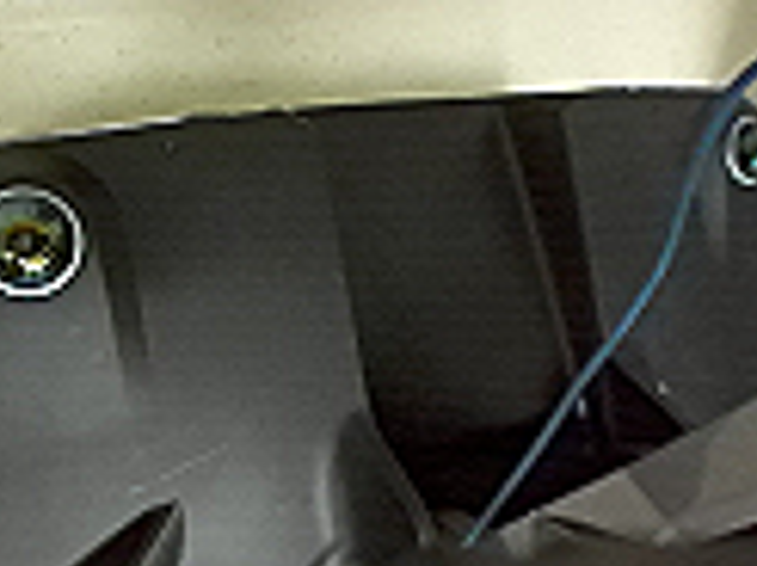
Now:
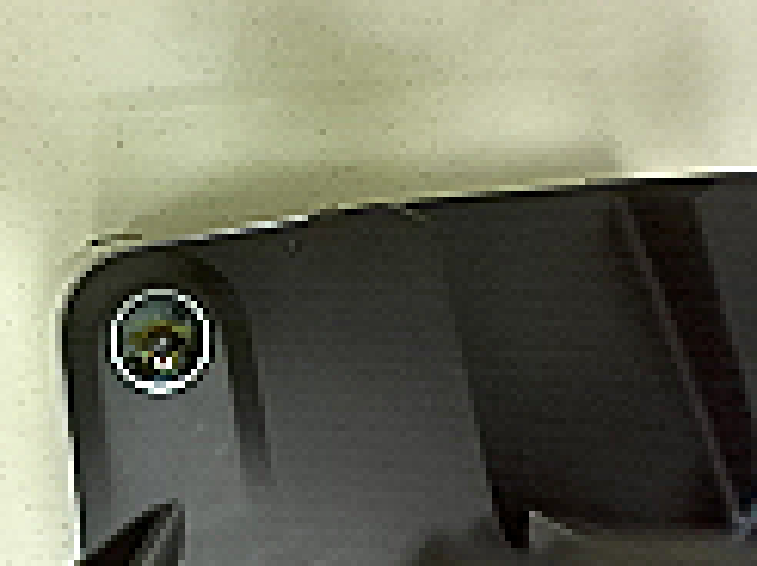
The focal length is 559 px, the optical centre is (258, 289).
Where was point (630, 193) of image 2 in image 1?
[508, 107]
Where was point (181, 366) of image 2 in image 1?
[50, 268]
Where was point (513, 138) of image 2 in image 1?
[413, 55]
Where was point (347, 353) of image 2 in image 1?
[227, 256]
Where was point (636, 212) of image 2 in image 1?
[511, 122]
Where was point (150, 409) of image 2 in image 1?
[20, 314]
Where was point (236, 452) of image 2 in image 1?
[115, 355]
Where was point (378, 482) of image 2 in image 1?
[258, 380]
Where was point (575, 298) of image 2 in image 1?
[453, 205]
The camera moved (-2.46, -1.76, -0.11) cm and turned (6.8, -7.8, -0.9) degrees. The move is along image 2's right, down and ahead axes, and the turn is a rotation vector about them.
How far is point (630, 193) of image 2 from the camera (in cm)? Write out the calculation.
Same point in image 1: (508, 107)
Lens distortion: small
Corrected for the turn = (508, 107) rotated by (-6.8, 7.8, 0.9) degrees = (598, 172)
Parallax in x = 598 - 630 = -32 px
Pixels from centre = 598 - 258 = 340 px
Depth = (focal length * move right - pixels from centre * move ahead) / parallax = (559 * (-2.46) - 340 * (-0.11)) / (-32) = (-1375.14 - (-37.4)) / (-32) = -1337.74 / (-32) = 41.8 cm
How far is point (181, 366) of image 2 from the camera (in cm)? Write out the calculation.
Same point in image 1: (50, 268)
Lens distortion: small
Corrected for the turn = (50, 268) rotated by (-6.8, 7.8, 0.9) degrees = (132, 332)
Parallax in x = 132 - 181 = -49 px
Pixels from centre = 132 - 258 = -126 px
Depth = (focal length * move right - pixels from centre * move ahead) / parallax = (559 * (-2.46) - (-126) * (-0.11)) / (-49) = (-1375.14 - 13.86) / (-49) = -1389 / (-49) = 28.3 cm
